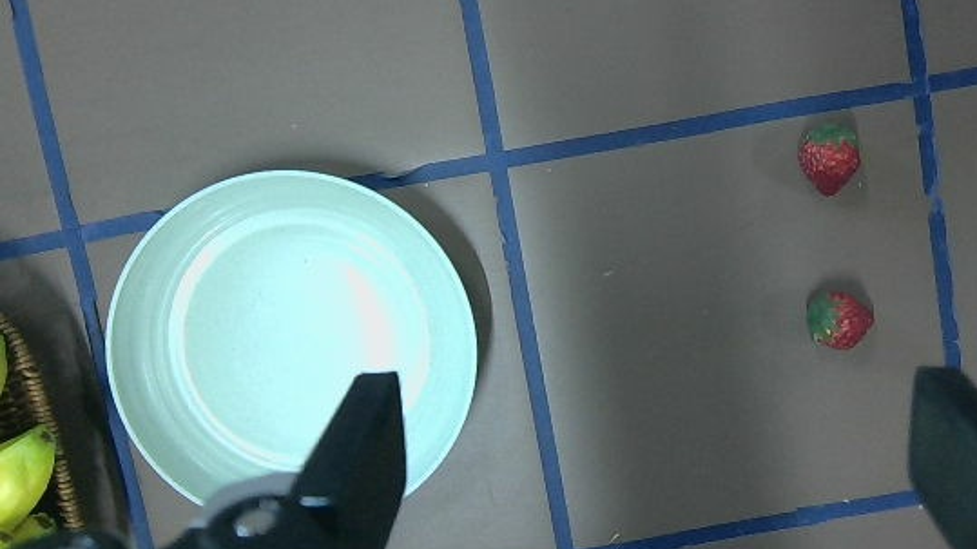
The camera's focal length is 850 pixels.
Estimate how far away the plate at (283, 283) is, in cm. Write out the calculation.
Real size ~ 18.6 cm
Edges: (108, 343), (472, 324)
Size in the image = sqrt((472 - 108)**2 + (343 - 324)**2) = 364 px
Distance from the camera = focal length * real size / size in the image = 850 * 18.6 / 364 = 43.4 cm
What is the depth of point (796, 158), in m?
0.459
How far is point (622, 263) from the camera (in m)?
0.462
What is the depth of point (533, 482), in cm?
47.4
